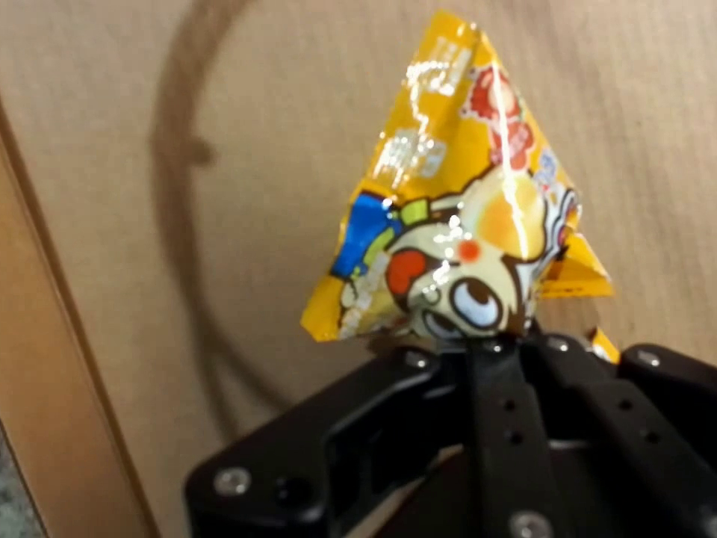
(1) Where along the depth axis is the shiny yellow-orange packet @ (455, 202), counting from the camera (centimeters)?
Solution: 12.1 centimeters
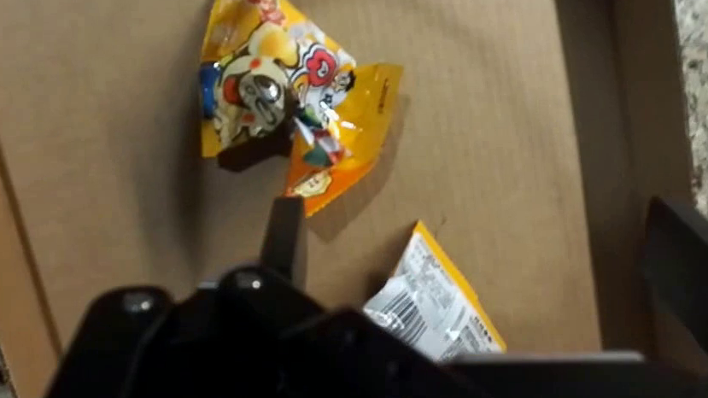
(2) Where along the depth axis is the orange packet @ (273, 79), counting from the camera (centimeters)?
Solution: 24.4 centimeters
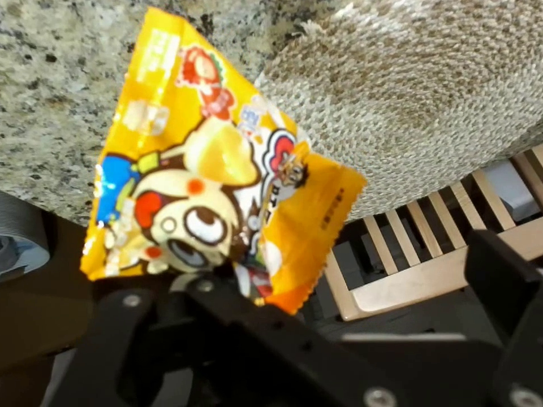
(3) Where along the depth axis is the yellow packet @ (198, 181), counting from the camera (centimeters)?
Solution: 13.4 centimeters
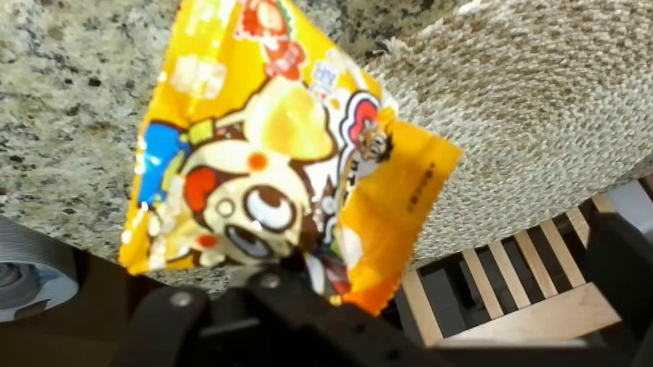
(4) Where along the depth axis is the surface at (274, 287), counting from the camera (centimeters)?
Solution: 11.3 centimeters
